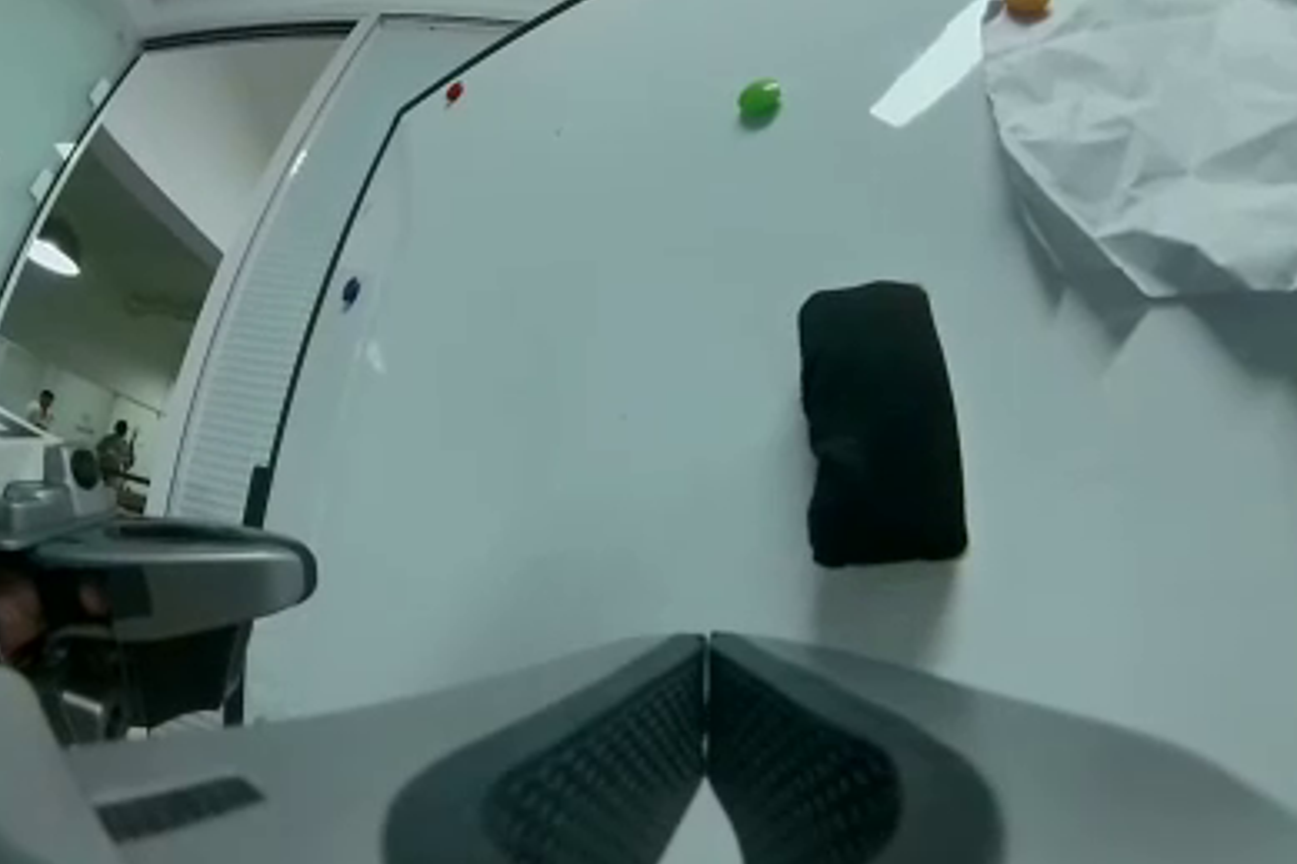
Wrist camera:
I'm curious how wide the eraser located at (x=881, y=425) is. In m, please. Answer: Close to 0.054 meters.
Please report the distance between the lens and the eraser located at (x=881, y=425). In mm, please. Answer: The camera is 174 millimeters from the eraser located at (x=881, y=425).
